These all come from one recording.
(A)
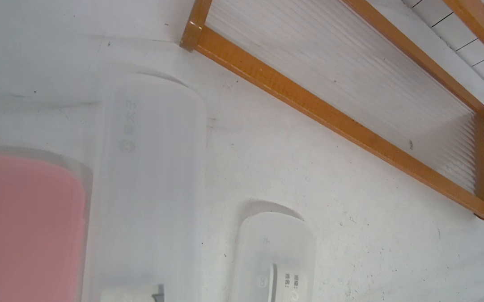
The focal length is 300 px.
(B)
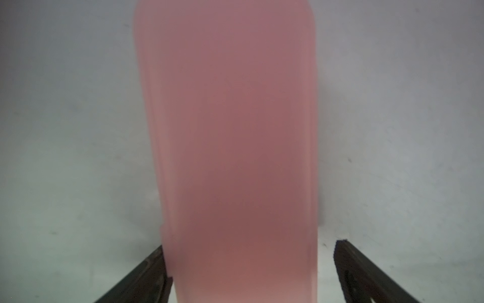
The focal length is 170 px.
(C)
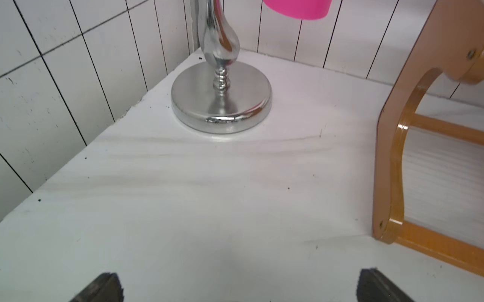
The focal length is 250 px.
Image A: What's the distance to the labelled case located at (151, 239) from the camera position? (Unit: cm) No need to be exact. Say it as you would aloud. twenty-three centimetres
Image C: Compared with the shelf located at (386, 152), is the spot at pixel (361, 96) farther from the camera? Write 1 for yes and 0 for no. 1
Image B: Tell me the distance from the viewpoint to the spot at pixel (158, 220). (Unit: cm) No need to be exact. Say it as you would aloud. nine centimetres
